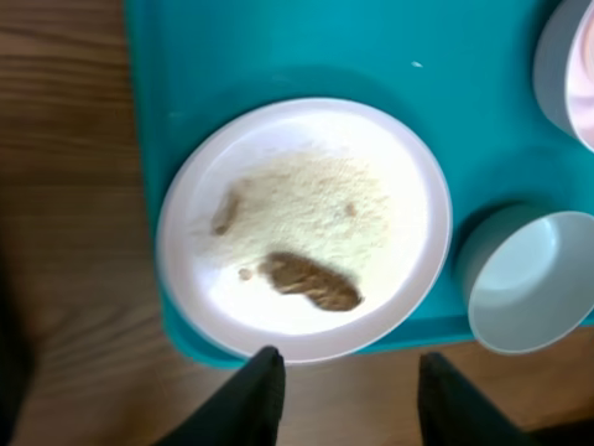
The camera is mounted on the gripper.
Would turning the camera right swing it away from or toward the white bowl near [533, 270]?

Toward

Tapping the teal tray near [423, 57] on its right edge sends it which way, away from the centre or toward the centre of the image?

Toward the centre

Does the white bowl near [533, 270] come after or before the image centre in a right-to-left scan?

Before

